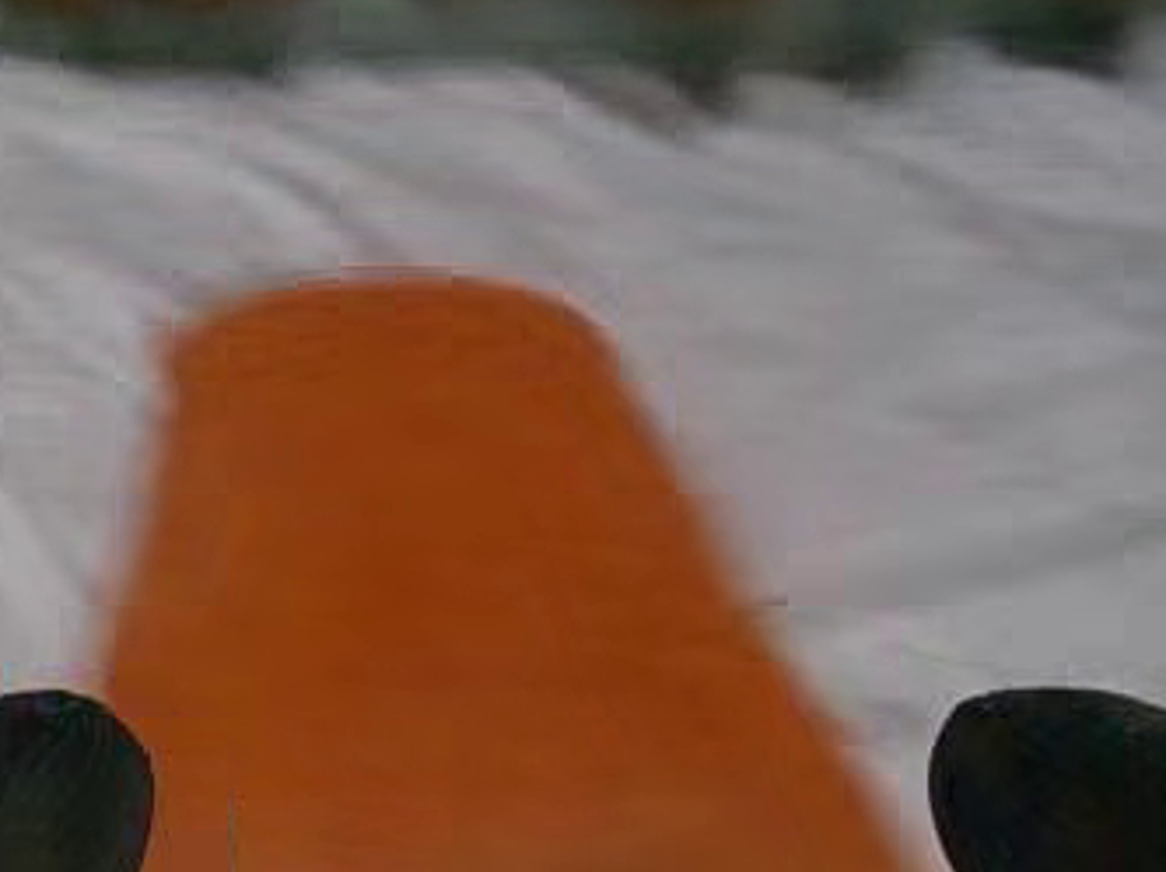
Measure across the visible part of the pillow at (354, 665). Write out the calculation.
True size: about 19.2 cm
Opposite edges: (111, 657), (790, 680)
Size in pixels = sqrt((790 - 111)^2 + (680 - 657)^2) = 679 px
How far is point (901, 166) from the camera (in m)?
0.923
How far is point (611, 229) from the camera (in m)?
0.884
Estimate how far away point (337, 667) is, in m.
0.375
